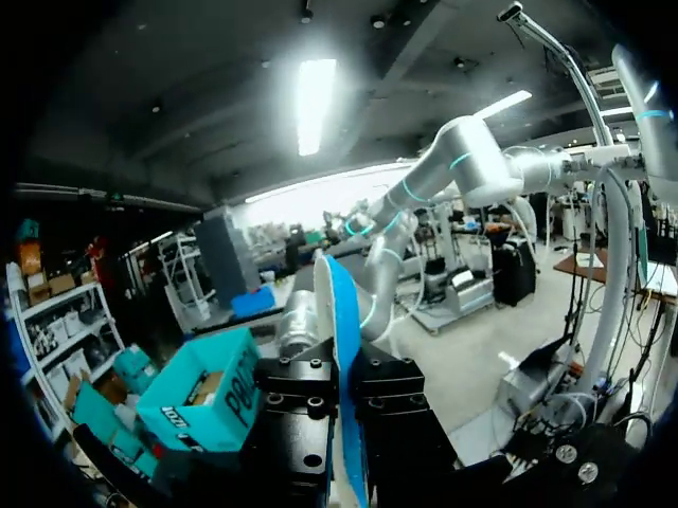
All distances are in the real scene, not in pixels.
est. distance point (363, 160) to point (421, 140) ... 1.54 m
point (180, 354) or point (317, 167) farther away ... point (317, 167)
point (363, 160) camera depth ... 4.75 m
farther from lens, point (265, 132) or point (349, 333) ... point (265, 132)
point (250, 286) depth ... 1.79 m
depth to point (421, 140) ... 4.64 m
